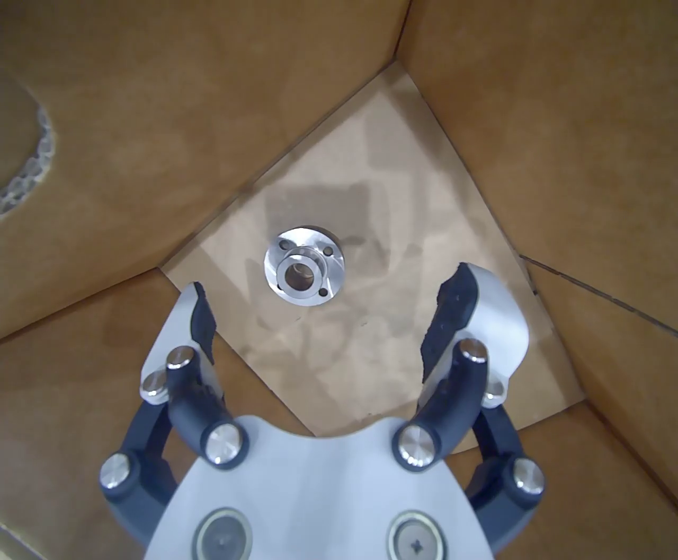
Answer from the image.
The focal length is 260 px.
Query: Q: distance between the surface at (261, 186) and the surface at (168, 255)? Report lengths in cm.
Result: 8.9 cm.
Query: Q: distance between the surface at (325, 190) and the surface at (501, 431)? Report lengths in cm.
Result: 14.7 cm.
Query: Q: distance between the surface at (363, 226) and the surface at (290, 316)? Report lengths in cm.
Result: 8.9 cm.
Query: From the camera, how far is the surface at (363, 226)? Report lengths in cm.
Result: 16.8 cm.
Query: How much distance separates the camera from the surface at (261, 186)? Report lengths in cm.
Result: 16.8 cm.
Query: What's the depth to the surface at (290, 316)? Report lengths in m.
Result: 0.197 m.
